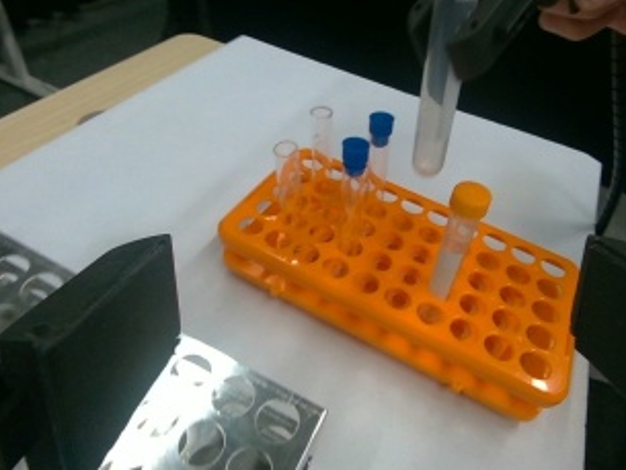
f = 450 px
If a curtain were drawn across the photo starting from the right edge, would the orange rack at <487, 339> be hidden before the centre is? yes
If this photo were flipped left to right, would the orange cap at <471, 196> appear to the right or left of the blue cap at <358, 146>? left
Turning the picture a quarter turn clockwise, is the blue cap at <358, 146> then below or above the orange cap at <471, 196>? above
